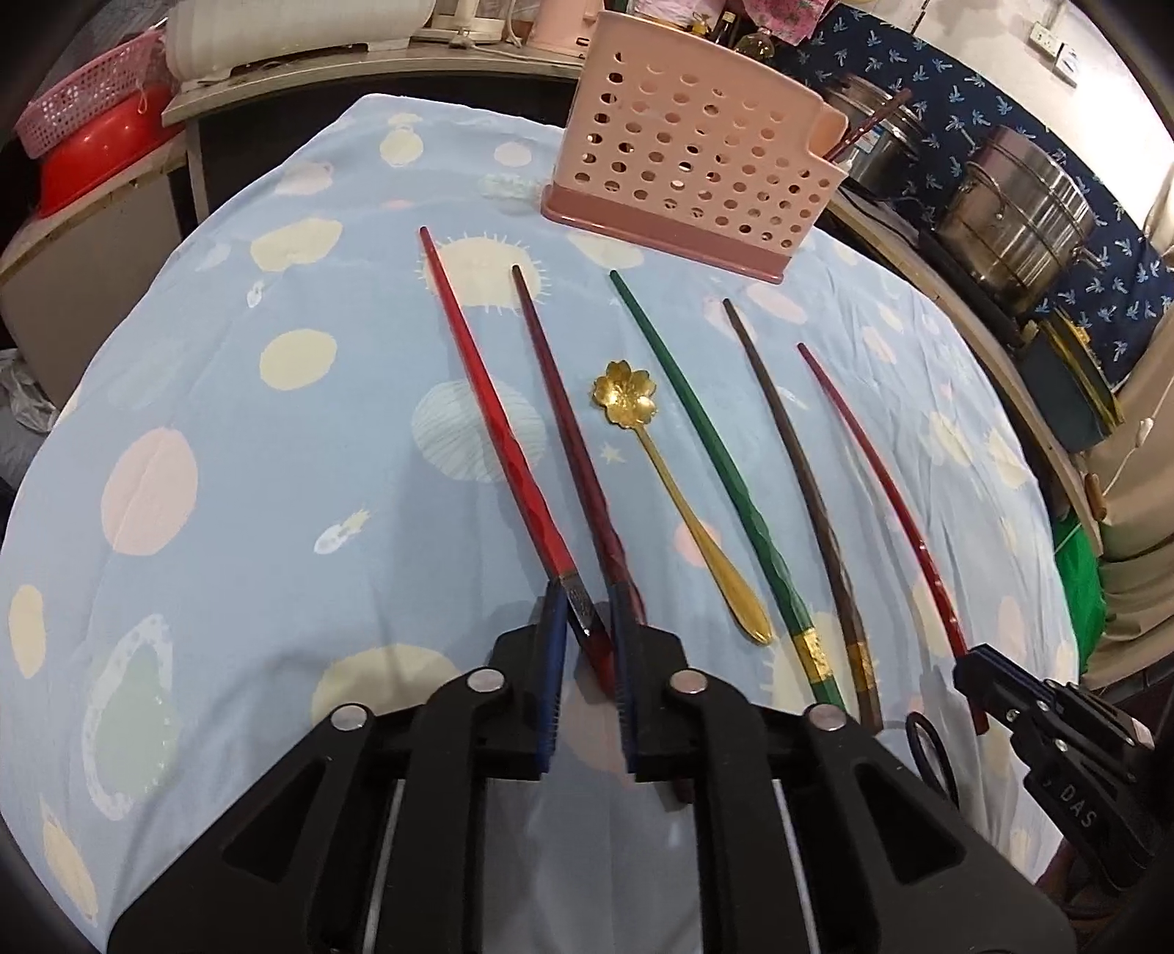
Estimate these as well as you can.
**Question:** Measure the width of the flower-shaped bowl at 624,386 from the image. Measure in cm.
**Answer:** 2.7 cm

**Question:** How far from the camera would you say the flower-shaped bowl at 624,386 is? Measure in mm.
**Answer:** 173 mm

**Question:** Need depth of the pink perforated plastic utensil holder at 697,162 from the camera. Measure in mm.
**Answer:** 217 mm

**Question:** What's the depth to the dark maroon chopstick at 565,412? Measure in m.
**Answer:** 0.167 m

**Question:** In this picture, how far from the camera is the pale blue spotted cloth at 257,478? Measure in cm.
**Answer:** 11.8 cm

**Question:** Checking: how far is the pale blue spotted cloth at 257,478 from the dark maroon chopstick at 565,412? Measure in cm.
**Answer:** 11.3 cm

